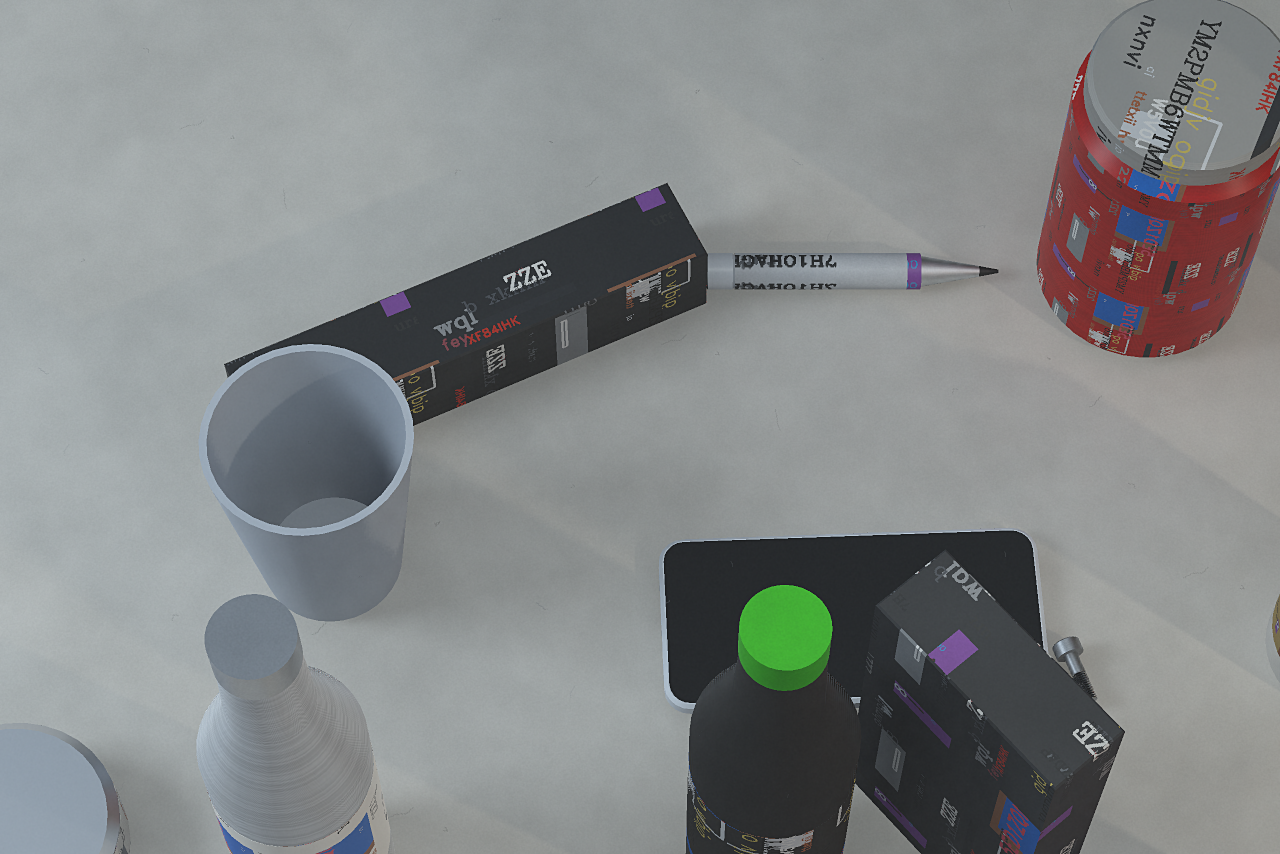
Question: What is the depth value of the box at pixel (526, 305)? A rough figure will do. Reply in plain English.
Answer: 125 centimetres or so.

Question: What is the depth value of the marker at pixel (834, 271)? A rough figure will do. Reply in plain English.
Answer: 129 centimetres or so.

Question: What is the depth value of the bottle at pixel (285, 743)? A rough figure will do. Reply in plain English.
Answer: 102 centimetres or so.

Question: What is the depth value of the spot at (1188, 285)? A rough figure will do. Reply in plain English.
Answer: 122 centimetres or so.

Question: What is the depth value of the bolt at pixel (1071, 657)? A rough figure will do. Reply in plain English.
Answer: 121 centimetres or so.

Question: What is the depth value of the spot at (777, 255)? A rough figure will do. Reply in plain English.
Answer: 129 centimetres or so.

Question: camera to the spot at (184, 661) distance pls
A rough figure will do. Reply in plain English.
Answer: I'd say 122 centimetres.

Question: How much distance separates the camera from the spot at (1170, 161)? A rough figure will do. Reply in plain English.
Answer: Approximately 115 centimetres.

